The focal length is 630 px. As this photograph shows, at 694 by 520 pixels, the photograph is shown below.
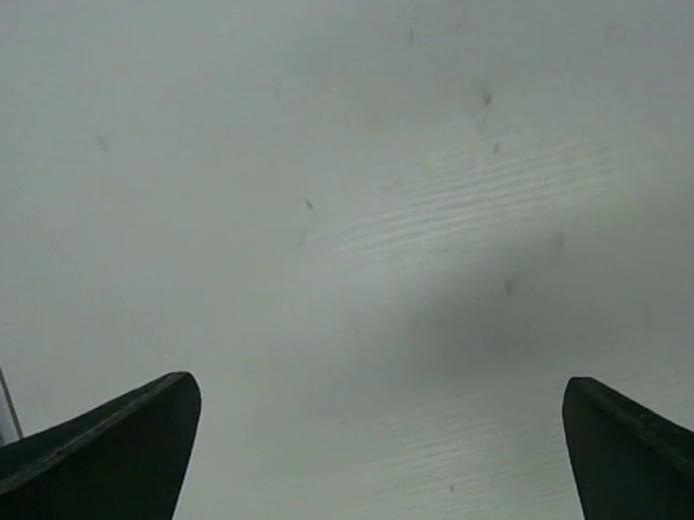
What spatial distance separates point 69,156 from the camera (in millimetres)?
342

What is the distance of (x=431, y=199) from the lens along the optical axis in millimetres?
293

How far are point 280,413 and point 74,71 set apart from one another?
0.666 feet

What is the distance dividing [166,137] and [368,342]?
0.144 metres

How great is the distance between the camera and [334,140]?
305 mm

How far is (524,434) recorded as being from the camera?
0.934 feet

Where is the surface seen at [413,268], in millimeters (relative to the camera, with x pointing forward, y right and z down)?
(296, 32, 4)

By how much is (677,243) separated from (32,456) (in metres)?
0.259

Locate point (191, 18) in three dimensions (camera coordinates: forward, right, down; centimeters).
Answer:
(32.1, -7.4, -11.6)

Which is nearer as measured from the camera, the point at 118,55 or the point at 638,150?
the point at 638,150

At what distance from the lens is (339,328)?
1.007 ft

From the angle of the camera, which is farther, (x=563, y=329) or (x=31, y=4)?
(x=31, y=4)

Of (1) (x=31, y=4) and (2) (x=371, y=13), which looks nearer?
(2) (x=371, y=13)

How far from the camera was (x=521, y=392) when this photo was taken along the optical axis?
0.934 ft

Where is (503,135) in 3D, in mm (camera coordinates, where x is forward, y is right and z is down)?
(284, 71, -56)

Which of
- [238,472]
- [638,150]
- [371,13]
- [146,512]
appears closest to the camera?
[146,512]

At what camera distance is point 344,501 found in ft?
1.015

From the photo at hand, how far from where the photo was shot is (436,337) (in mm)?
295

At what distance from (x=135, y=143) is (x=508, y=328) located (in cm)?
20.7

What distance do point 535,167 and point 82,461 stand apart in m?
0.232

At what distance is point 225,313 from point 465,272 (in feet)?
0.401

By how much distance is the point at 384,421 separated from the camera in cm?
30.2

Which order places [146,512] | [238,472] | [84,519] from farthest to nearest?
[238,472] > [146,512] > [84,519]
